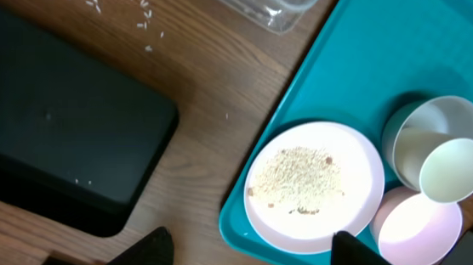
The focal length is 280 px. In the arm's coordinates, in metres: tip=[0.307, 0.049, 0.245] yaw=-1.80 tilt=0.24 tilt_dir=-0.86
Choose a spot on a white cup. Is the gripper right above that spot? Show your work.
White cup: pixel (441, 160)
Where the gripper would land: (224, 117)
Error right in the picture ~ 0.242 m
Error up in the picture ~ -0.040 m
Picture right, in the arm's axes = (cos(yaw), sin(yaw)) = (cos(-1.80), sin(-1.80)) = (-0.227, -0.974)
Picture up, in the arm's axes = (-sin(yaw), cos(yaw)) = (0.974, -0.227)
Move = error right * picture right + error up * picture up = 0.242 * (-0.227, -0.974) + (-0.040) * (0.974, -0.227) = (-0.094, -0.227) m
New position = tip + move = (0.307, 0.049) + (-0.094, -0.227) = (0.213, -0.178) m
Length of the move = sqrt((-0.094)**2 + (-0.227)**2) = 0.246 m
Lined up (within 0.02 m)? 0.246 >= 0.02, so no
